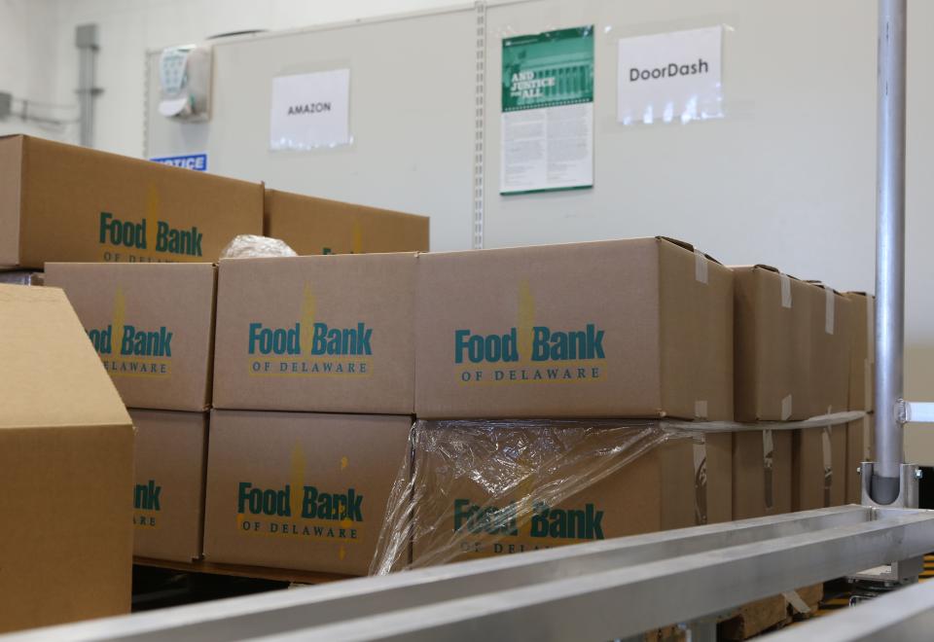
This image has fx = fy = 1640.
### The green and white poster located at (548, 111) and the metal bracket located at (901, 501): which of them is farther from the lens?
green and white poster

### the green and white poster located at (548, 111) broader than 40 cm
no

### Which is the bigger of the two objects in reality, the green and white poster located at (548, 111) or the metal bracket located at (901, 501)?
green and white poster

